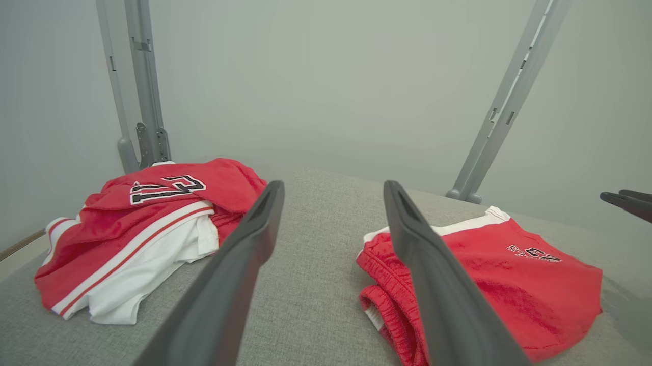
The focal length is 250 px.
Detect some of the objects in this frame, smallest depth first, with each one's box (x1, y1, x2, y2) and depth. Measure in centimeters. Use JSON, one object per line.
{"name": "red jersey", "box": [357, 206, 602, 366], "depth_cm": 21.8}
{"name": "red jersey", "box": [35, 159, 266, 319], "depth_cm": 24.7}

